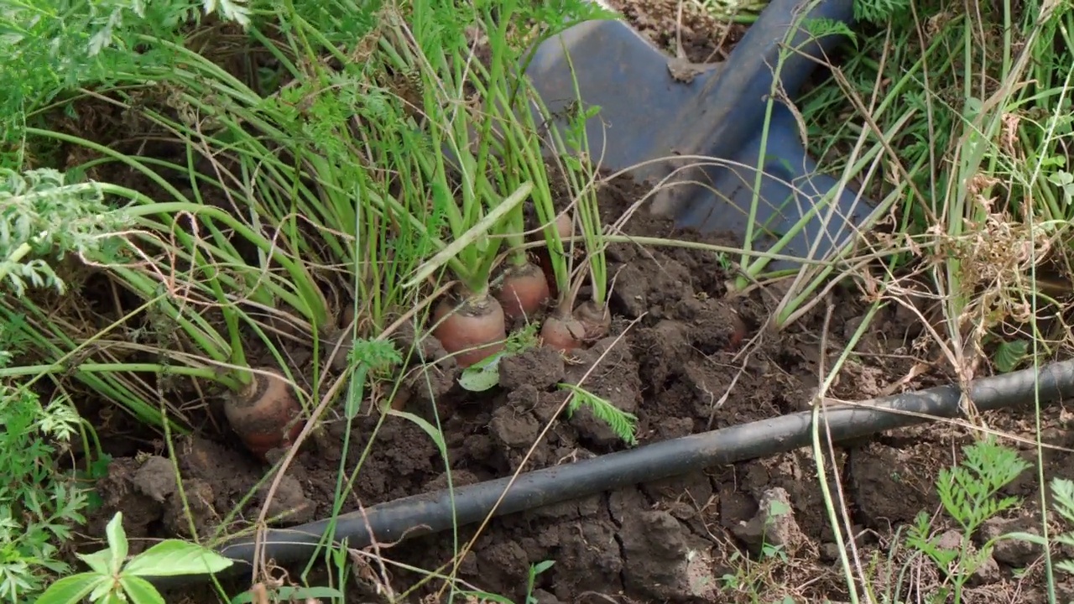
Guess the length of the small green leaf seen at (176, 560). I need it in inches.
1.7 in
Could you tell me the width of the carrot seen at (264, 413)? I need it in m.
0.039 m
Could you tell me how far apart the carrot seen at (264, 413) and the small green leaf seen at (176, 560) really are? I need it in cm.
16.2 cm
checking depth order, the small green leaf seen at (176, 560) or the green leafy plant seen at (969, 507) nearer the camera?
the small green leaf
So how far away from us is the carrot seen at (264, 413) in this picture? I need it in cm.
73.2 cm
